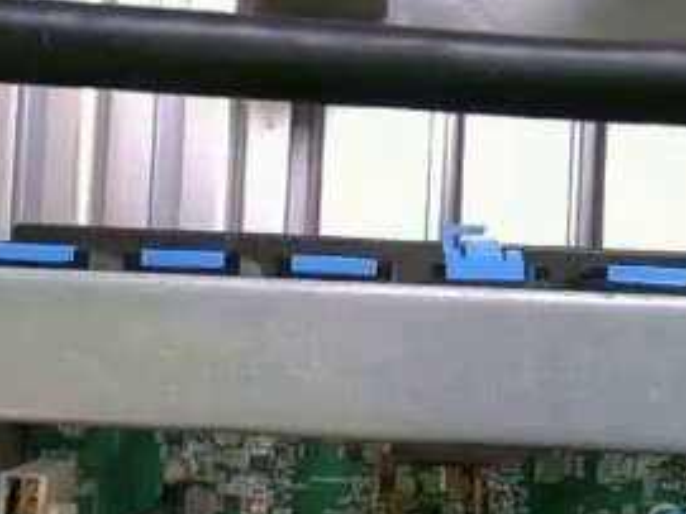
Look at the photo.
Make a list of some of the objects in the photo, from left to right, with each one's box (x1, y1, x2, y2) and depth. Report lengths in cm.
1. blue plastic clip: [137, 248, 228, 273], 13.3 cm
2. blue plastic clip: [443, 225, 529, 284], 14.1 cm

